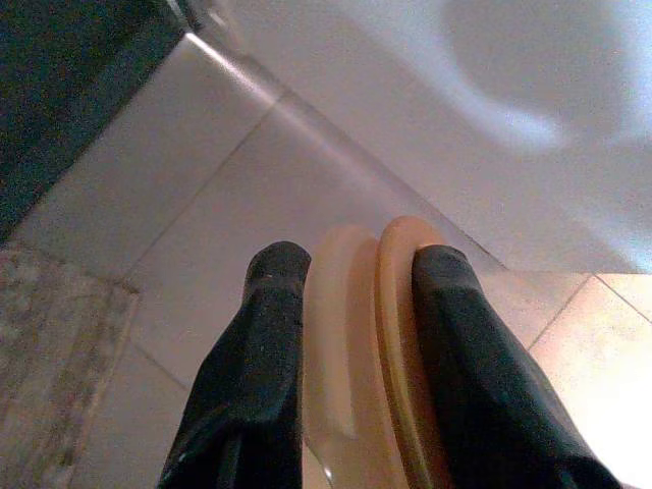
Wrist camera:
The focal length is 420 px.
> What's the camera's distance to the orange-lidded container in inches? Return JSON.
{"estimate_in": 2.9}
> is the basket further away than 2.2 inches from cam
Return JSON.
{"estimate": null}
